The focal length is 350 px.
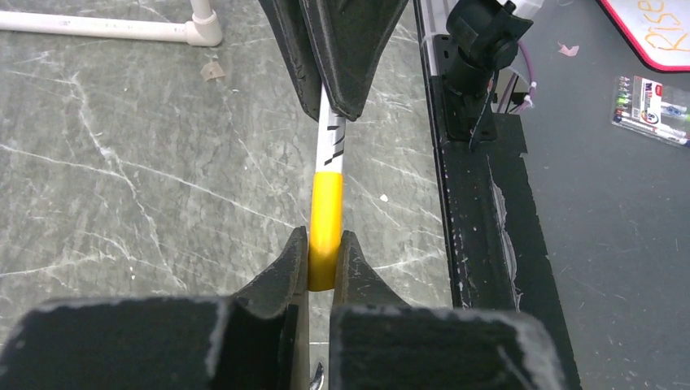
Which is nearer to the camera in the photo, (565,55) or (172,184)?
(172,184)

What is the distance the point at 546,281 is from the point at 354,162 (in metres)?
0.275

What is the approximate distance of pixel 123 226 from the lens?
0.413 metres

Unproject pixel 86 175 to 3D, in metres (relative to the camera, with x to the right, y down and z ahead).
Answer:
(-0.323, -0.028, 0.436)

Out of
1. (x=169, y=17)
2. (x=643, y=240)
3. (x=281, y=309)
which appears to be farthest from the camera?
(x=169, y=17)

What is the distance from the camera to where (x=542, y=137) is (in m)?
0.501

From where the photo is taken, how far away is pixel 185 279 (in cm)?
39.2

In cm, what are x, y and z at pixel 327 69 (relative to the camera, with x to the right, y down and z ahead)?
(-0.6, -4.4, 12.2)

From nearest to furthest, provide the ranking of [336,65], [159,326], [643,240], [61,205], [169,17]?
1. [159,326]
2. [336,65]
3. [61,205]
4. [643,240]
5. [169,17]

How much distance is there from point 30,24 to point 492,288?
729 millimetres

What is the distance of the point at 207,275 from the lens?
39.6 centimetres

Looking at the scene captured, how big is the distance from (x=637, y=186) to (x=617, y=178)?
0.088 feet

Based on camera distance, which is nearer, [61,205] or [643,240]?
[61,205]

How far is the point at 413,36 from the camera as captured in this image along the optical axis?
57.2 cm

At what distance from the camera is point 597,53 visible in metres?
0.575

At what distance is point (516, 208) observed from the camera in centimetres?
44.9

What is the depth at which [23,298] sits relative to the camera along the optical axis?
37.3 centimetres

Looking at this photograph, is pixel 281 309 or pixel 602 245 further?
pixel 602 245

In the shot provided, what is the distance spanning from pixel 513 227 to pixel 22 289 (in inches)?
22.35

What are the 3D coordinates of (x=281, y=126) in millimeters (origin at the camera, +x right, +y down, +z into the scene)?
(-86, -98, 484)

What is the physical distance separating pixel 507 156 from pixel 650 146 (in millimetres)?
225

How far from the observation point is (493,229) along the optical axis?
439 millimetres

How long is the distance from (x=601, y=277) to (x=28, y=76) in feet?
2.645
